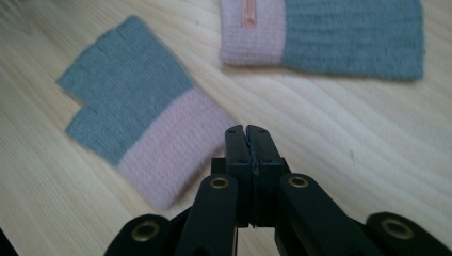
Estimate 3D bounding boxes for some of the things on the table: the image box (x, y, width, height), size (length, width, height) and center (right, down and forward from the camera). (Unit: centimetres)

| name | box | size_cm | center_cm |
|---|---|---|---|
| blue and pink glove | [57, 17, 178, 192] | [15.4, 10.4, 1.8] | [-7.3, -1.6, 18.4] |

